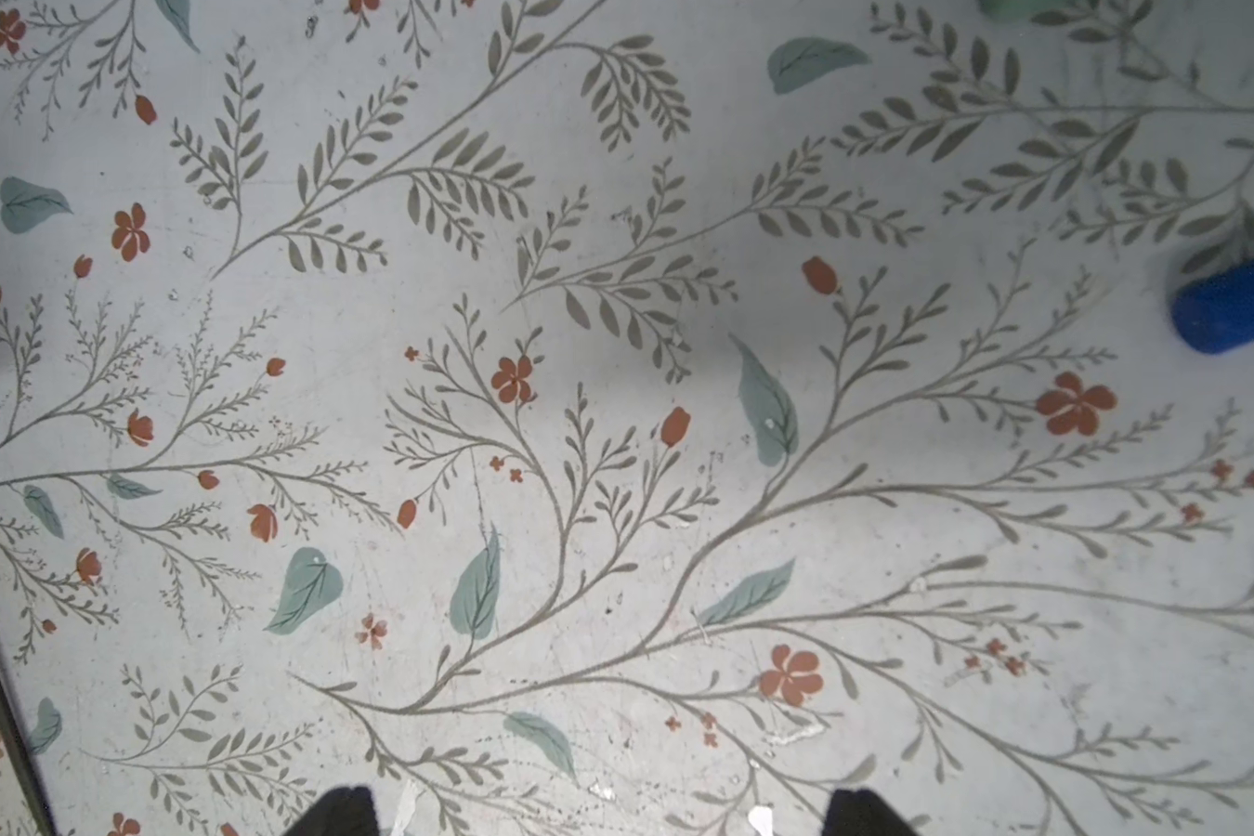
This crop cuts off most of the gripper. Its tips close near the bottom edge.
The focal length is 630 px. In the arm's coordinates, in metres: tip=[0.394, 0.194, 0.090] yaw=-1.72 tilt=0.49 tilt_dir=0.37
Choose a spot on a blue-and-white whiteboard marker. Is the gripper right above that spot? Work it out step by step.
Blue-and-white whiteboard marker: at (1230, 307)
Spot straight below the gripper: (684, 646)
Gap right in the image ≈ 0.114 m
Gap up in the image ≈ 0.081 m
Image right, in the arm's axes = (cos(yaw), sin(yaw)) = (cos(-1.72), sin(-1.72)) = (-0.149, -0.989)
Image up, in the arm's axes = (-sin(yaw), cos(yaw)) = (0.989, -0.149)
Move = gap right × image right + gap up × image up = 0.114 × (-0.149, -0.989) + 0.081 × (0.989, -0.149) = (0.063, -0.125) m
Target = tip + move = (0.394, 0.194) + (0.063, -0.125) = (0.457, 0.069) m
Distance to move = √(0.063² + (-0.125)²) = 0.140 m
Lined up (within 0.02 m)? 0.140 ≥ 0.02, so no
